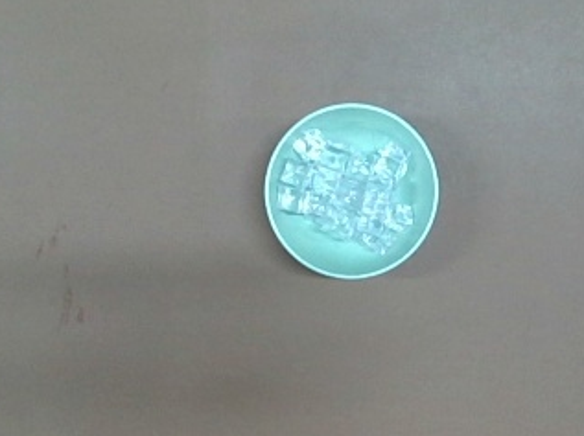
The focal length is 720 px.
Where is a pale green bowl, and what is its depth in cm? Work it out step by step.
Position in the image: (360, 126)
Opposite edges: (350, 103), (350, 278)
Apparent size = 278 - 103 = 175 px
Physical size ≈ 13.6 cm
Depth = focal length × physical size / apparent size = 720 × 13.6 / 175 = 56.0 cm
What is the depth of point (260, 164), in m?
0.600
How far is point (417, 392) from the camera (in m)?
0.645
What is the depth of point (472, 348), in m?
0.634
